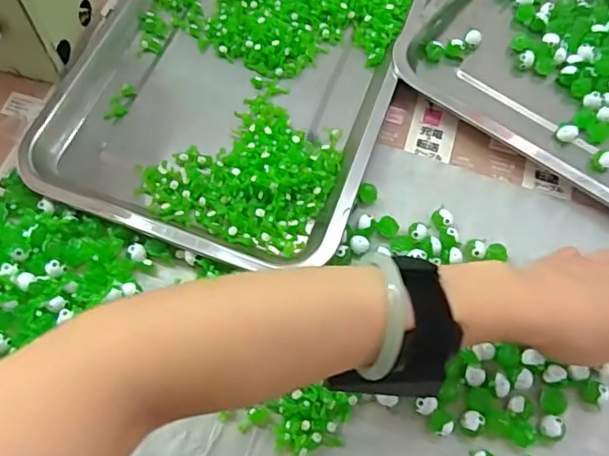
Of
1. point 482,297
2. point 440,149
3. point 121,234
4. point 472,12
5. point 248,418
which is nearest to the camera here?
point 482,297

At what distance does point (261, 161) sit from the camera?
1.356 feet

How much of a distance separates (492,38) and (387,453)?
0.366m

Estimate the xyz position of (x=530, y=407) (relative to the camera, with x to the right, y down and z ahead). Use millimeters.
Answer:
(143, 113, 365)

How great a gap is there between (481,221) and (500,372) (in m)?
0.113

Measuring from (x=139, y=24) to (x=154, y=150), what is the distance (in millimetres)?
136

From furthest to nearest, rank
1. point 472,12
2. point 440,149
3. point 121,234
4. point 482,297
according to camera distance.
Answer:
point 472,12 → point 440,149 → point 121,234 → point 482,297

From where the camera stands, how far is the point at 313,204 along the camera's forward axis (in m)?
0.421

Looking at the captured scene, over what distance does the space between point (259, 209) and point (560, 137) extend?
253mm

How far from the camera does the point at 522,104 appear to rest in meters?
0.476

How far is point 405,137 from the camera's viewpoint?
0.457m

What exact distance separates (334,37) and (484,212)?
0.208 meters

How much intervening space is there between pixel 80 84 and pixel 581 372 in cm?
43.9

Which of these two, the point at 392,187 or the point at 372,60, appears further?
the point at 372,60

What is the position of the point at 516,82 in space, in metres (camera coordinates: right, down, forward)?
(0.186, -0.128, 0.483)

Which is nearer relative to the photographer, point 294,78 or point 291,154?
point 291,154

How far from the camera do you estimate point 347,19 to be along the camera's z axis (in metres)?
0.496

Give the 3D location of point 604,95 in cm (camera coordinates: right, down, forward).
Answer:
(24.6, -11.0, 45.5)

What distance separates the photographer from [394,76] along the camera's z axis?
45.5 cm

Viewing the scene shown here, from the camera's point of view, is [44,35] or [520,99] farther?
[520,99]

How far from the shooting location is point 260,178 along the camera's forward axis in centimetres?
41.0

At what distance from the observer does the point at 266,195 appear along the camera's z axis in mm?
414

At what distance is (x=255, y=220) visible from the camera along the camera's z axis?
0.412 meters
